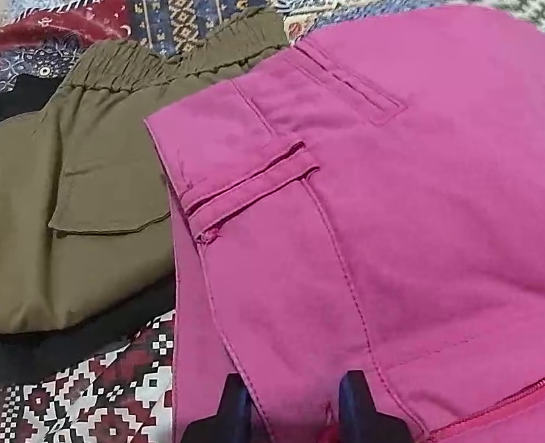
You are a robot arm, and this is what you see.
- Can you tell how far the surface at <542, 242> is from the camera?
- 115 mm.
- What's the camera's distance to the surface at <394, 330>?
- 108 mm.
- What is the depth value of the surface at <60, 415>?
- 174 mm.
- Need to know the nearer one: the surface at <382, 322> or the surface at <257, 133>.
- The surface at <382, 322>.
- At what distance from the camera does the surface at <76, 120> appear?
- 243 mm.
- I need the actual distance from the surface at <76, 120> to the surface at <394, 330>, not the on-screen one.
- 235 mm.
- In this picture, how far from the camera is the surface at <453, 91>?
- 151 mm.
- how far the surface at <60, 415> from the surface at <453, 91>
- 241 mm.
